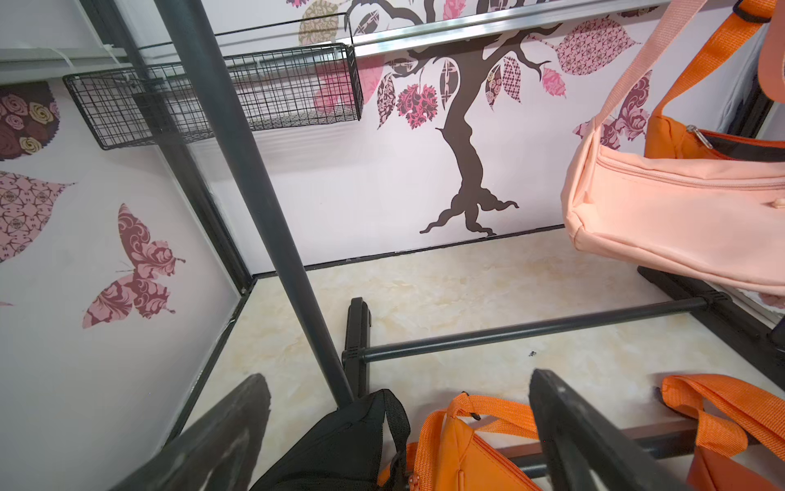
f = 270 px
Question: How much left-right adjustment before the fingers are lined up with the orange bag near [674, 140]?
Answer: 30.0 centimetres right

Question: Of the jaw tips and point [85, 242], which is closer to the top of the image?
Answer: point [85, 242]

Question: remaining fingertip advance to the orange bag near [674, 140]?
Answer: 24.2 centimetres

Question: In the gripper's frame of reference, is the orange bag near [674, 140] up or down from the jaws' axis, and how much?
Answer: 4.0 centimetres up

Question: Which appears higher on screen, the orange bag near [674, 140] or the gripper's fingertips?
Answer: the orange bag near [674, 140]

